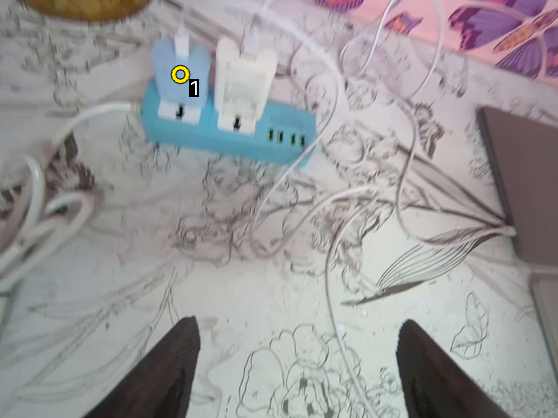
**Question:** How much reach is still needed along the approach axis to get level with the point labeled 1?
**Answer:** 16.6 centimetres.

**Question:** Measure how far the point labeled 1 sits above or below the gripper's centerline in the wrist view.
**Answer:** 5.9 centimetres up.

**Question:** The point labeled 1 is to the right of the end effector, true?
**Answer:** No.

